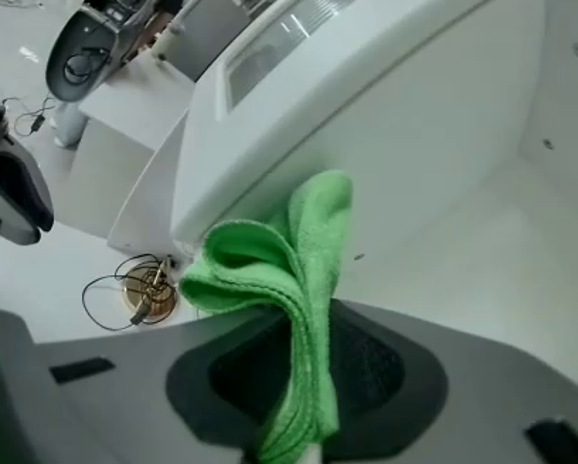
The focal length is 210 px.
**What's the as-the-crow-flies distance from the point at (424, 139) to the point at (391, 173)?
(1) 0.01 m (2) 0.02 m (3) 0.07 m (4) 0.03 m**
4

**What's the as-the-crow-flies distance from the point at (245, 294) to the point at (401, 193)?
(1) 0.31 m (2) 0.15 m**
2

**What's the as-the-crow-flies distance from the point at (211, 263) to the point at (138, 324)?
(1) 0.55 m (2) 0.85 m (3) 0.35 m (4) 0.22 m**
1

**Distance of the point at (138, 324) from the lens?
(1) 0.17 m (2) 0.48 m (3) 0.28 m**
2

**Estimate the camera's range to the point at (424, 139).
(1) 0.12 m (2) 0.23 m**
1

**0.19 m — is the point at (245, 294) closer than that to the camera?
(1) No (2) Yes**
2

